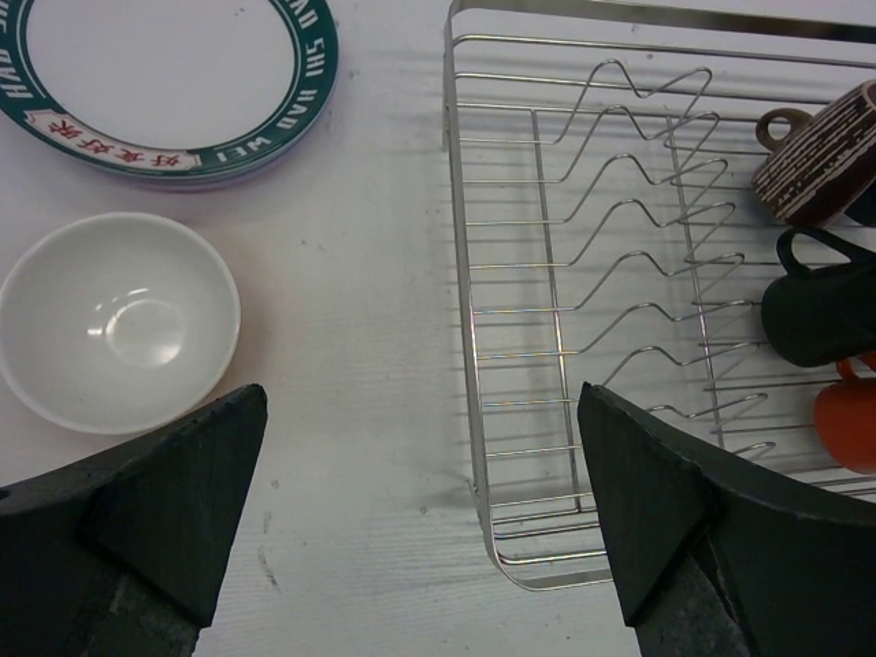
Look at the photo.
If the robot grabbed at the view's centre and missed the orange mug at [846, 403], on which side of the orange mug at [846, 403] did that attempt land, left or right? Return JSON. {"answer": "left"}
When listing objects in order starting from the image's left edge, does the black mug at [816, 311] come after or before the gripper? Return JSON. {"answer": "after"}
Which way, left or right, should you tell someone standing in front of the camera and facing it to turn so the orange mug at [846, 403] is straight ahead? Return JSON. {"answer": "left"}
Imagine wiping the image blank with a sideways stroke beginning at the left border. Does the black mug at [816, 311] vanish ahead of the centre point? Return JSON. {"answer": "no"}
